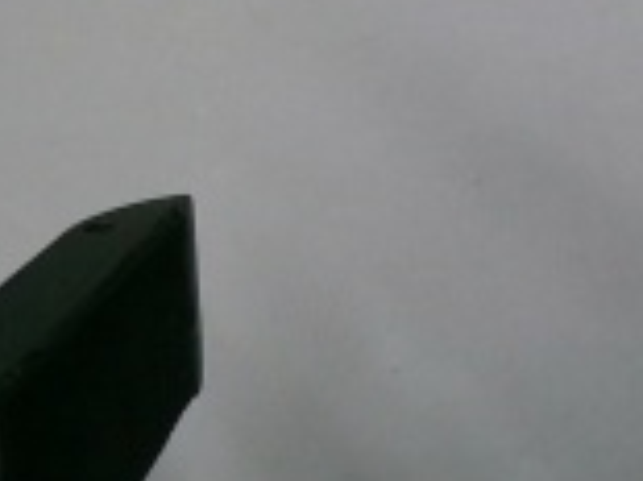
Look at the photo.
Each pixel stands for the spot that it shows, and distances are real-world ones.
- spatial distance the spot at pixel (313, 308) to the spot at pixel (516, 313): 3.0 centimetres
- camera range to the spot at pixel (408, 188): 14.4 centimetres
- larger camera distance the spot at pixel (333, 230) or the spot at pixel (528, 412): the spot at pixel (333, 230)
- depth to the spot at pixel (516, 313): 12.8 centimetres
- real distance the spot at pixel (317, 275) to the spot at pixel (528, 412): 3.8 centimetres
- est. distance the spot at pixel (408, 188) to the spot at pixel (333, 230): 1.4 centimetres
- the spot at pixel (64, 221) camera depth: 15.5 centimetres
